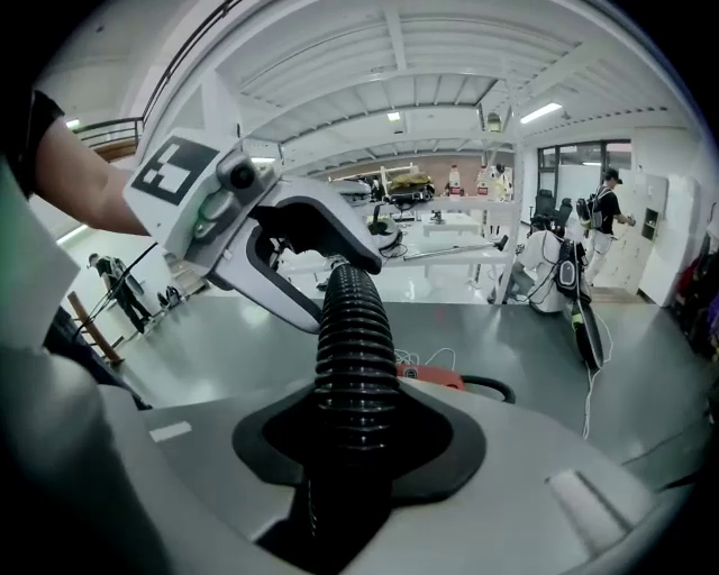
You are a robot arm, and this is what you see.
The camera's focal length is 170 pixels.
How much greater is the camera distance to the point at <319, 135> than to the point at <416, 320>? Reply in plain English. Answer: Depth difference is 2.167 meters.
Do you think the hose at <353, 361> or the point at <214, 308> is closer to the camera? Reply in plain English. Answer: The hose at <353, 361> is the nearer one.
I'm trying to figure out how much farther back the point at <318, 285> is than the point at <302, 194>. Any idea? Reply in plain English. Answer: 1.848 meters more distance.
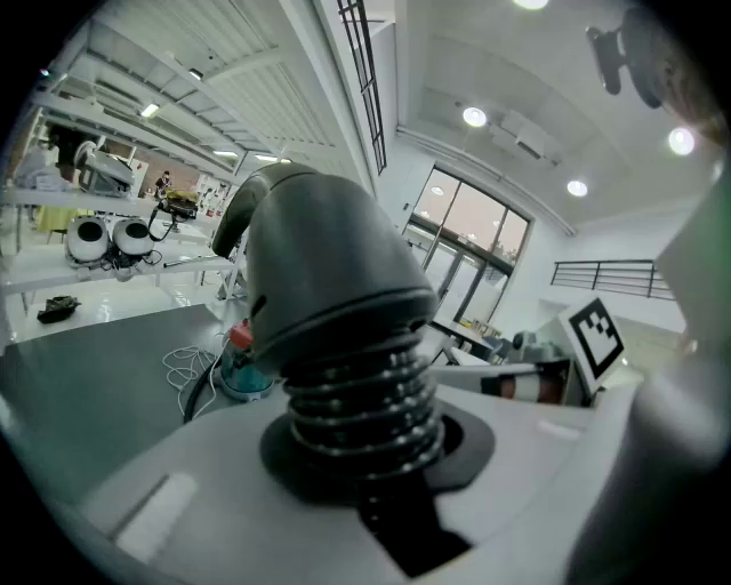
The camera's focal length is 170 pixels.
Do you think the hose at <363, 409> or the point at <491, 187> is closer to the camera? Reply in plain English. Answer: The hose at <363, 409> is the nearer one.
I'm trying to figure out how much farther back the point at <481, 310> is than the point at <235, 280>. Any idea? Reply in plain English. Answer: 2.941 meters more distance.
